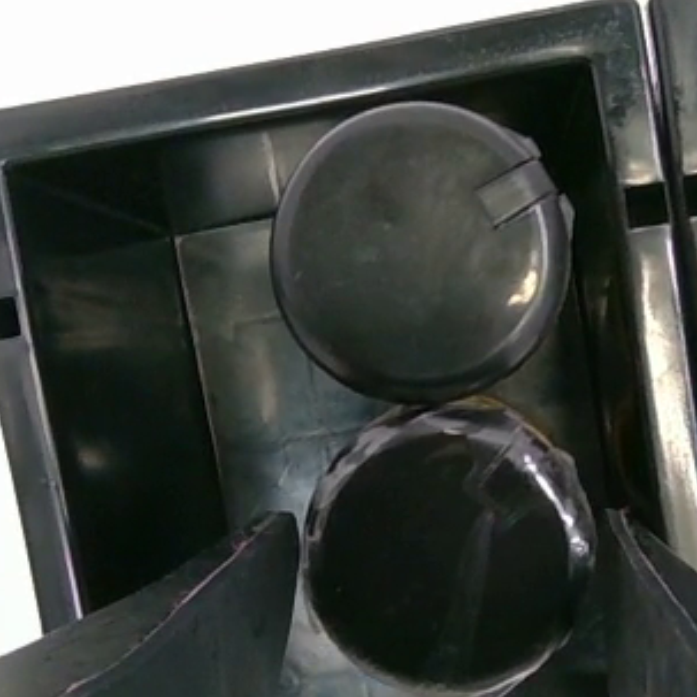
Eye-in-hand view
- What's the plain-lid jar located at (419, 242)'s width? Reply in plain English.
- The plain-lid jar located at (419, 242) measures 40 mm across.
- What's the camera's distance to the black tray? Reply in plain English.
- The distance between the lens and the black tray is 152 mm.
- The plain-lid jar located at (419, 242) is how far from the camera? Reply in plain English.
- From where the picture was taken, the plain-lid jar located at (419, 242) is about 120 mm away.
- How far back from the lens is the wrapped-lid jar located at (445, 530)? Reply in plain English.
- Looking through the camera, the wrapped-lid jar located at (445, 530) is about 123 mm away.
